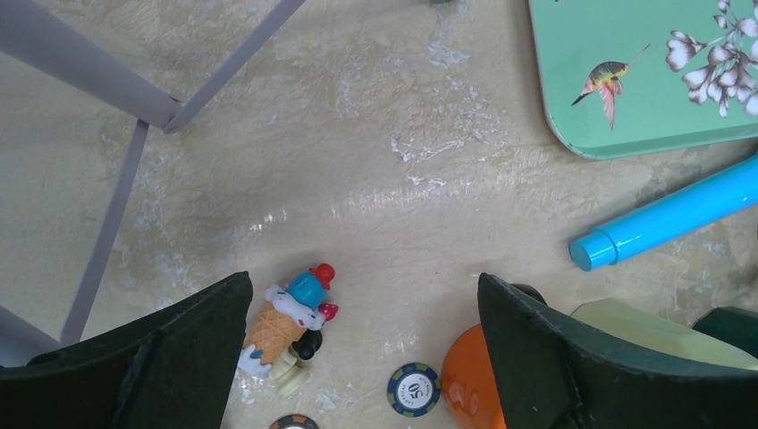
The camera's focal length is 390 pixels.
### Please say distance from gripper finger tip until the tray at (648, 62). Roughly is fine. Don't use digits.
Thirty-one centimetres.

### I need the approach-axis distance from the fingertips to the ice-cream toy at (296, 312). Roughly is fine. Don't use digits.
Three centimetres.

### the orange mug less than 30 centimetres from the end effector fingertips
Yes.

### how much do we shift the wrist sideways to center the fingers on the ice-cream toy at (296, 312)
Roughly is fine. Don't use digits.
Left by five centimetres.

